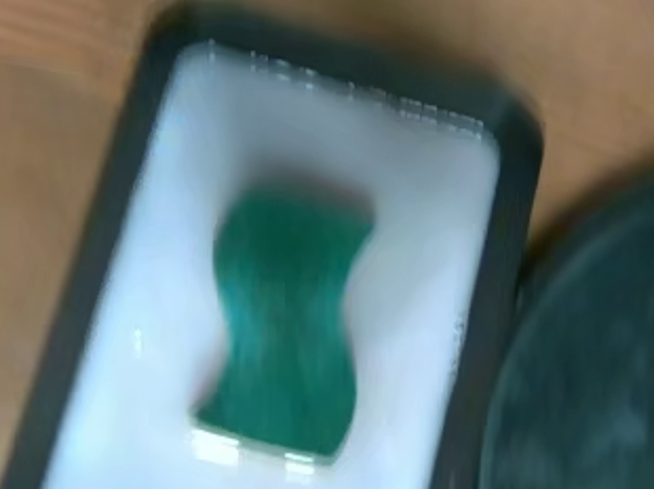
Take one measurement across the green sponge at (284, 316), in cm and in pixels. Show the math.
Real size ≈ 12.7 cm
Edge pixels: (271, 445), (299, 183)
Apparent size = √((299 − 271)² + (445 − 183)²) = 263 px
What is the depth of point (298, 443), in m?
0.294
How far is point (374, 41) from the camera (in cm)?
35.7
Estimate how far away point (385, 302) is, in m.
0.336
